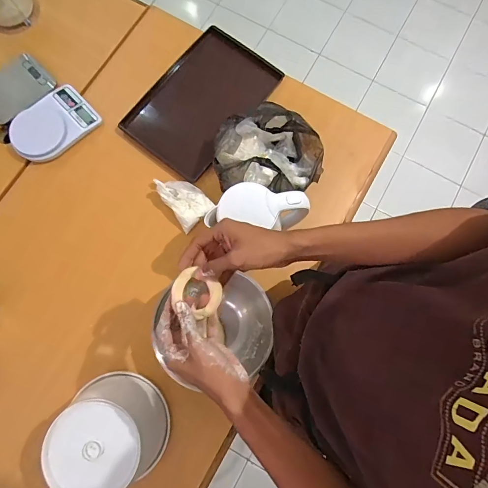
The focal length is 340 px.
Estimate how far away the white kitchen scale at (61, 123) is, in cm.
83.2
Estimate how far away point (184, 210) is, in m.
0.781
